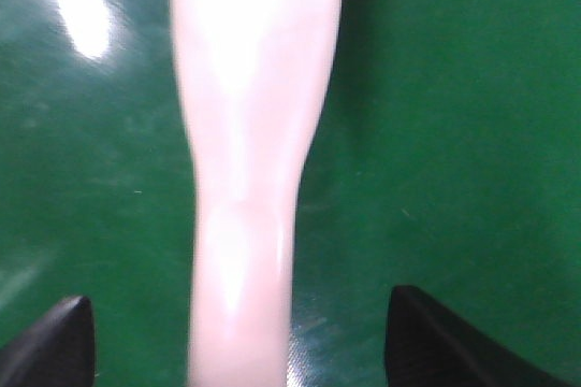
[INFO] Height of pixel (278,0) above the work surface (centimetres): 5.9
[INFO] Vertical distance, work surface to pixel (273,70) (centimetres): 6.0
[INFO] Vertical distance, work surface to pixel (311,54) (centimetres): 6.0
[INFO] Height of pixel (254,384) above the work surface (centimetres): 7.8
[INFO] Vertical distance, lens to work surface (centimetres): 18.4
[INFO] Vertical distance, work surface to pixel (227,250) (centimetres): 6.6
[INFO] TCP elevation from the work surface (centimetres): 7.6
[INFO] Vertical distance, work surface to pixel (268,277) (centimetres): 7.0
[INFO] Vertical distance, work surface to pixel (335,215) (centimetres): 0.0
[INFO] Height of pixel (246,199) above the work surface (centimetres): 6.4
